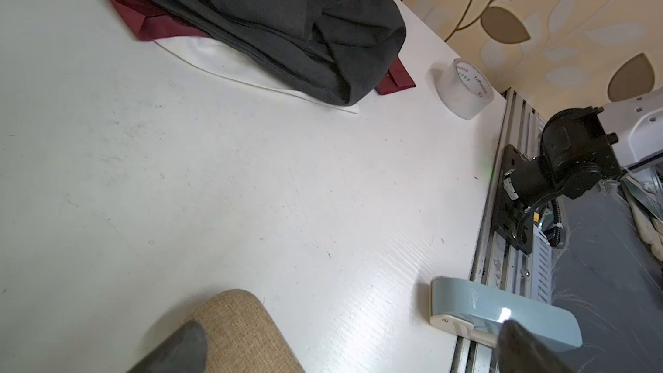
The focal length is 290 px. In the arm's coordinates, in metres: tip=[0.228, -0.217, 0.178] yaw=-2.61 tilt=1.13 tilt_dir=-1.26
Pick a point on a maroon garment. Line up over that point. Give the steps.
Maroon garment: pixel (148, 20)
Where the gripper would land: (264, 366)
Gap right in the picture ≈ -0.164 m
Gap up in the picture ≈ 0.283 m
Picture right, in the arm's axes = (cos(yaw), sin(yaw)) = (cos(-2.61), sin(-2.61)) = (-0.862, -0.507)
Picture up, in the arm's axes = (-sin(yaw), cos(yaw)) = (0.507, -0.862)
Move = gap right × picture right + gap up × picture up = -0.164 × (-0.862, -0.507) + 0.283 × (0.507, -0.862) = (0.285, -0.161) m
Goal = tip + move = (0.228, -0.217) + (0.285, -0.161) = (0.513, -0.378) m
Distance to move = √(0.285² + (-0.161)²) = 0.327 m
Lined up before moving (within 0.02 m)? 0.327 ≥ 0.02, so no
